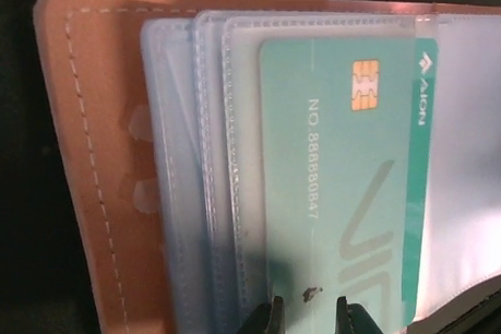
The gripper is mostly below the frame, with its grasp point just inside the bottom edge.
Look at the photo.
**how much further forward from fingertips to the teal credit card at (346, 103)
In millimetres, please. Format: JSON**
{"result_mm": 17}

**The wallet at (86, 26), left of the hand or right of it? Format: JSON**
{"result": "left"}

